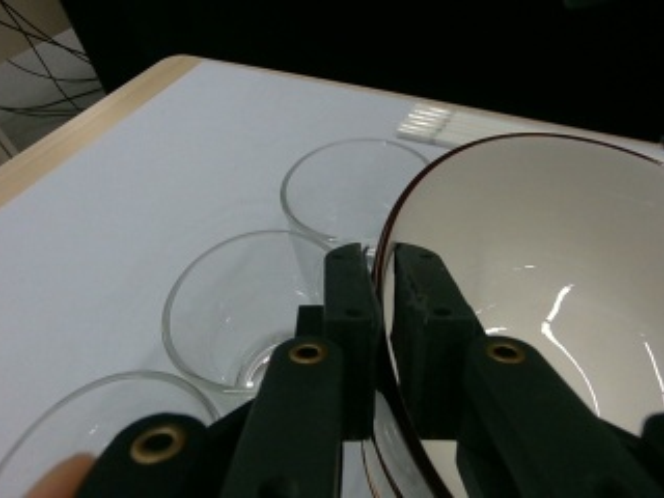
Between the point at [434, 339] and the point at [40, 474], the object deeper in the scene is the point at [40, 474].
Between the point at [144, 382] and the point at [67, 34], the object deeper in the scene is the point at [67, 34].
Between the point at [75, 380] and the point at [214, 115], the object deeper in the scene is the point at [214, 115].
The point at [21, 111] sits 72 in from the camera.
